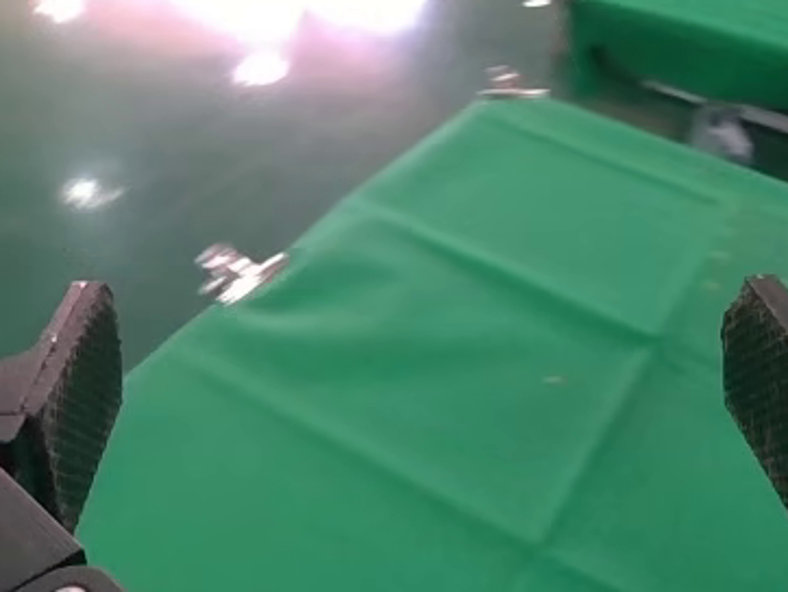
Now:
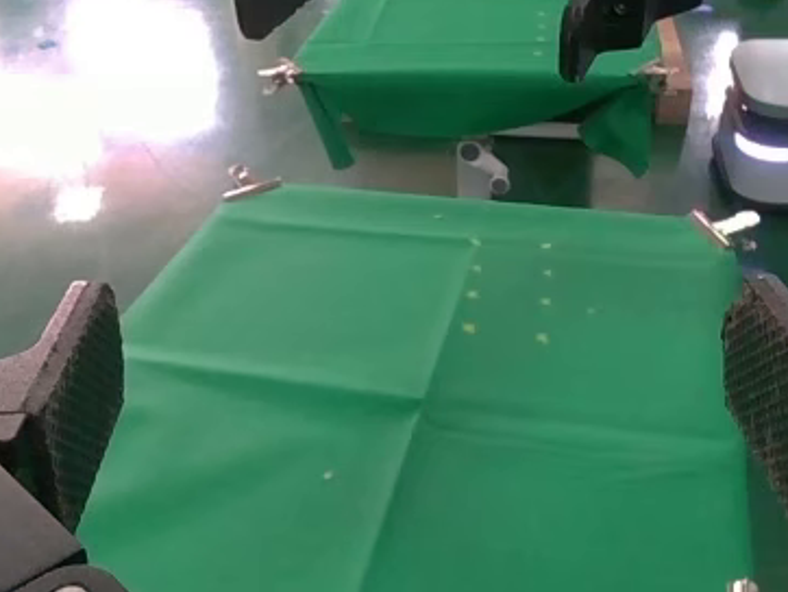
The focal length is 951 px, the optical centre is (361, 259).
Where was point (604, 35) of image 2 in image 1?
moved
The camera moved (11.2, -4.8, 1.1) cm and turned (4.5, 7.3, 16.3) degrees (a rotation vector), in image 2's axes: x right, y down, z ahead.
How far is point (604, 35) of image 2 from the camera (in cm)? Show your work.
In image 1: it moved, so can't triangulate
Depth by eye ~ 27.7 cm
